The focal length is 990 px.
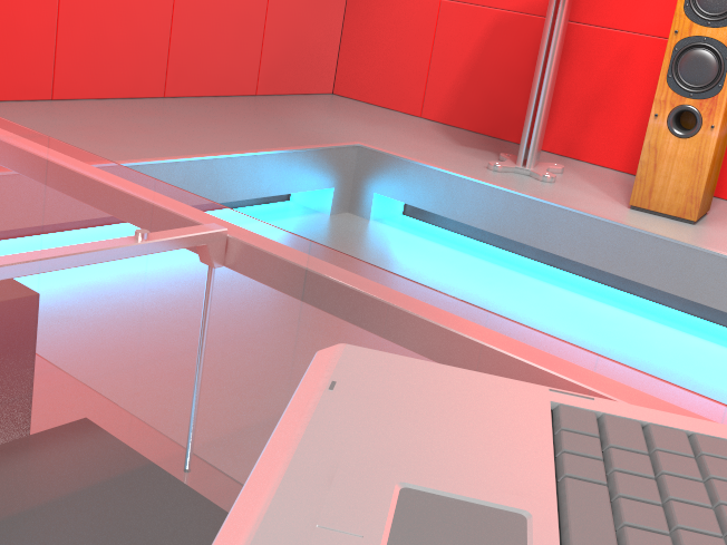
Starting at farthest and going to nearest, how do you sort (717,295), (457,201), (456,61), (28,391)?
(456,61)
(457,201)
(717,295)
(28,391)

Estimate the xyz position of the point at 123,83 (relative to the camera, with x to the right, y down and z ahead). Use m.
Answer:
(-0.88, -0.69, 3.55)

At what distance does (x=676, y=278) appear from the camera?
2.81 meters

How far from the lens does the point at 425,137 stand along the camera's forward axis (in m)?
3.76

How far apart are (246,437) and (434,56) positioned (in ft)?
12.6

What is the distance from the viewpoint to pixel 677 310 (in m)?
3.02

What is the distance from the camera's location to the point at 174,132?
315 centimetres

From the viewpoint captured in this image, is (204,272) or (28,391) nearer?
(28,391)

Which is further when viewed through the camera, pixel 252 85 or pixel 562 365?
pixel 252 85

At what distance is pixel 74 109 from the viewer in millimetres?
3242

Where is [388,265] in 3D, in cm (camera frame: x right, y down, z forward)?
(7, -2, 299)

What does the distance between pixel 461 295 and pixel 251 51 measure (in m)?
1.69

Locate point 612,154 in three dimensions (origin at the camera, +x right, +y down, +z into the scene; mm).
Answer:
(925, -441, 3703)

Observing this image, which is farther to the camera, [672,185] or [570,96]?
[570,96]

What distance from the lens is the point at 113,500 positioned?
0.36 m

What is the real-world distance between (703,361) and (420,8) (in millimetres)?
2102

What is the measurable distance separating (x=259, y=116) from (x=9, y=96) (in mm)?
902

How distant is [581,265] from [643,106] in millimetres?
771

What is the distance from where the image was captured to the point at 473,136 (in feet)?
13.0

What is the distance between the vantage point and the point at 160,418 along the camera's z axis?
1.38 feet

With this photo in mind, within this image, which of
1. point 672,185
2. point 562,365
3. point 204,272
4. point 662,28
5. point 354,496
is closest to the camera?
point 354,496

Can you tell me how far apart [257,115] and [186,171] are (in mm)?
889

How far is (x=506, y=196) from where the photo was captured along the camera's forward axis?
310 centimetres
